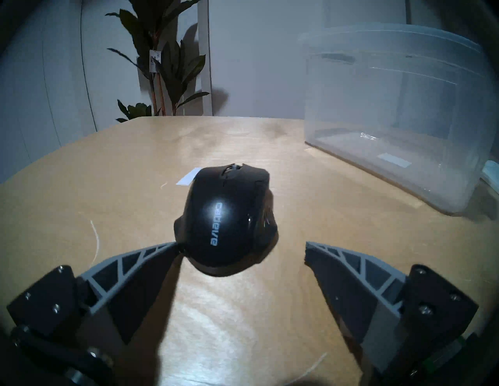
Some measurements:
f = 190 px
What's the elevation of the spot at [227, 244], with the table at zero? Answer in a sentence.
The spot at [227, 244] is 0.024m above the table.
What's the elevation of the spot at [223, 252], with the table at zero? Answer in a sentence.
Measured up from the table, the spot at [223, 252] is at 0.020m.
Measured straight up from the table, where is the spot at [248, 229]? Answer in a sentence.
Measured up from the table, the spot at [248, 229] is at 0.027m.
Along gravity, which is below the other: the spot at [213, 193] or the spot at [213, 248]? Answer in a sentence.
The one that's lower is the spot at [213, 248].
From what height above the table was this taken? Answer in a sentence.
The lens's height over the table is 0.101m.
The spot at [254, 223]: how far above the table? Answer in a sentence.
The spot at [254, 223] is 0.028m above the table.
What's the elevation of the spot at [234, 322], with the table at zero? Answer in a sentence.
Measured up from the table, the spot at [234, 322] is at 0.000m.
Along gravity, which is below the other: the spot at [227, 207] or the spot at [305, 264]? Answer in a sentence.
The one that's lower is the spot at [305, 264].
